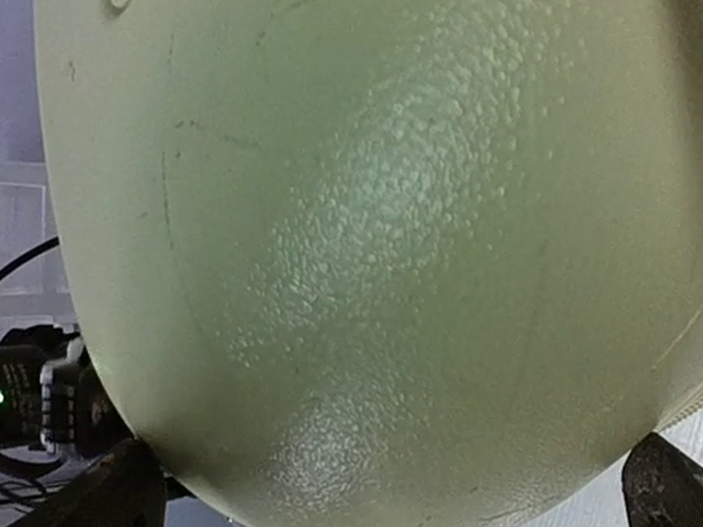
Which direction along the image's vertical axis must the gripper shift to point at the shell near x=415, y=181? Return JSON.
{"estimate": "up"}

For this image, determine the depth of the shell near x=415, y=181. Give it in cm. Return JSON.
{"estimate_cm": 6.1}

